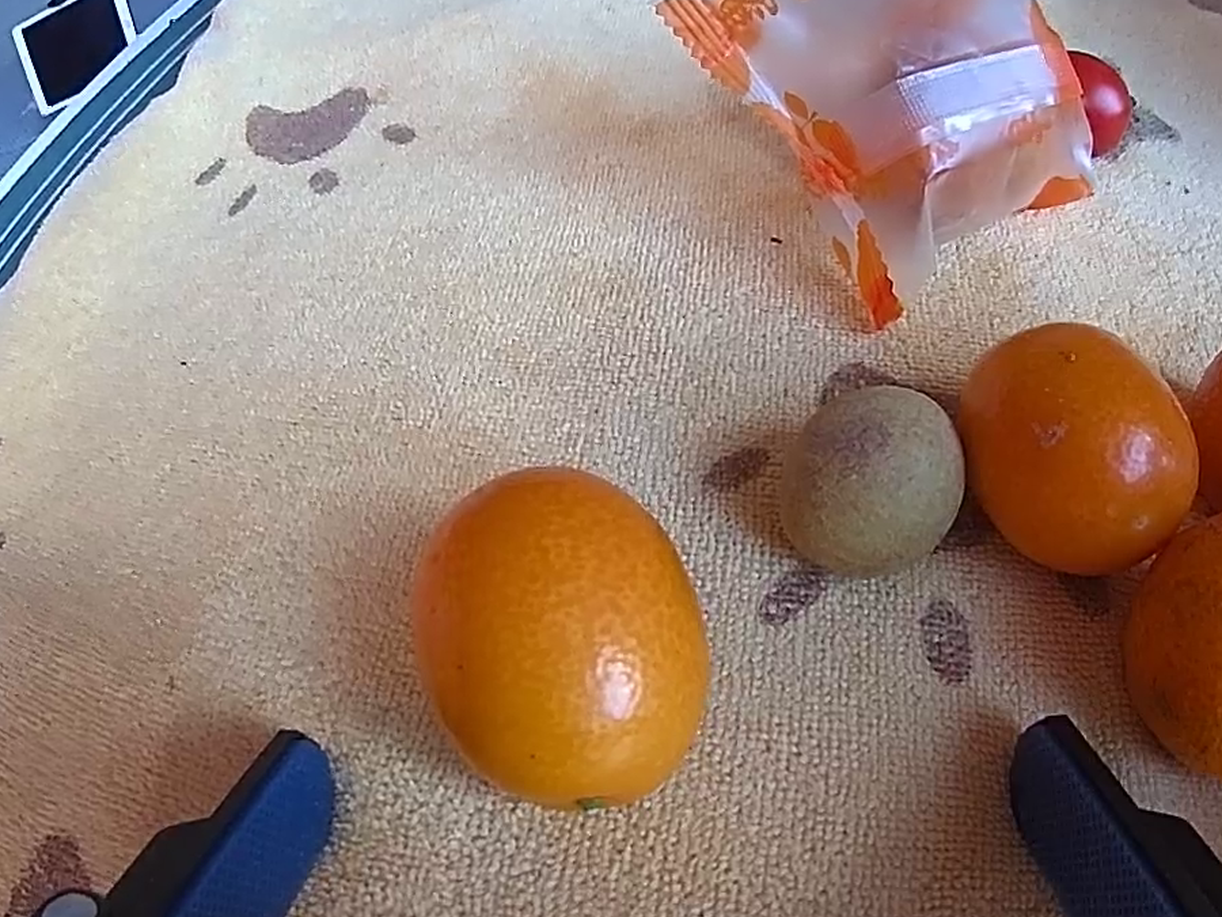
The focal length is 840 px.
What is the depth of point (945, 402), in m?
0.147
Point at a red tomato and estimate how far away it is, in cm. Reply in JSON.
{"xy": [1109, 105], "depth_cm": 17.3}
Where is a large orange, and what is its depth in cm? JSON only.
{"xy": [558, 632], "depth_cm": 9.1}
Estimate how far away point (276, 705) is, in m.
0.119
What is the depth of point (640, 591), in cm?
9.5
